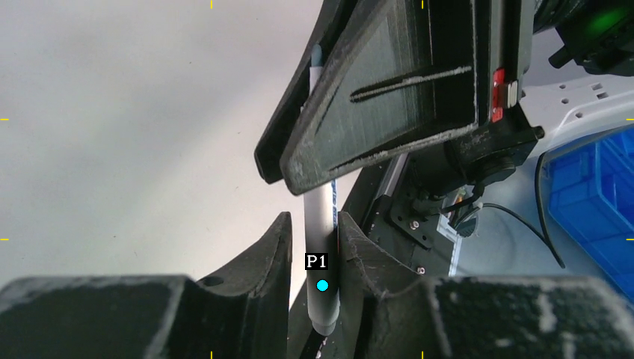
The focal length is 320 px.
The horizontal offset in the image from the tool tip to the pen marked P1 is 0.1 in right.
